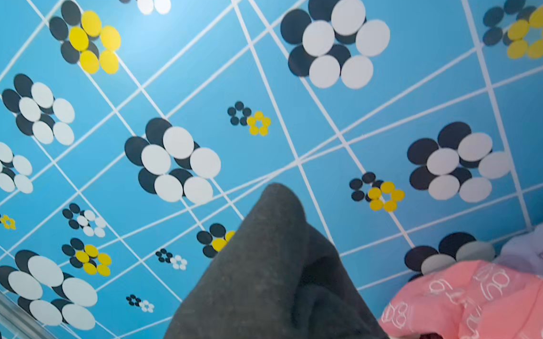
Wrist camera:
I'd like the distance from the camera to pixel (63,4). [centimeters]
44.9 centimeters
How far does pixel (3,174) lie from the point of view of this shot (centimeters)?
57.8 centimeters
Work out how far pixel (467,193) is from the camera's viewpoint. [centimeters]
52.9 centimeters
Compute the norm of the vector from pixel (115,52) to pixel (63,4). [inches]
3.8 inches
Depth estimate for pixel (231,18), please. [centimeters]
44.6 centimeters
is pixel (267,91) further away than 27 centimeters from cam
yes
